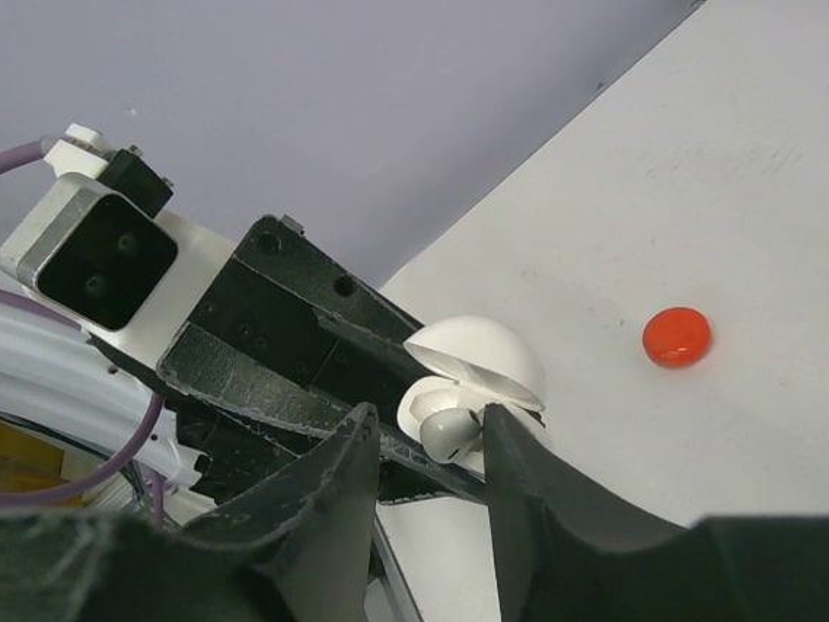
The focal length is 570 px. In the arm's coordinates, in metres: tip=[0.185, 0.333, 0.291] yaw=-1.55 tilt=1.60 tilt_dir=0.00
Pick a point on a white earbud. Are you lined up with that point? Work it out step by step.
White earbud: at (450, 431)
Spot straight below the gripper: (442, 425)
Offset right in the picture ≈ 0.002 m
Offset up in the picture ≈ -0.002 m
Picture right, in the arm's axes = (cos(yaw), sin(yaw)) = (cos(-1.55), sin(-1.55)) = (0.021, -1.000)
Picture up, in the arm's axes = (-sin(yaw), cos(yaw)) = (1.000, 0.021)
Move = offset right × picture right + offset up × picture up = 0.002 × (0.021, -1.000) + (-0.002) × (1.000, 0.021) = (-0.002, -0.002) m
Goal = tip + move = (0.185, 0.333) + (-0.002, -0.002) = (0.183, 0.331) m
Length of the move = √((-0.002)² + (-0.002)²) = 0.003 m
Lined up (within 0.02 m)? 0.003 < 0.02, so yes
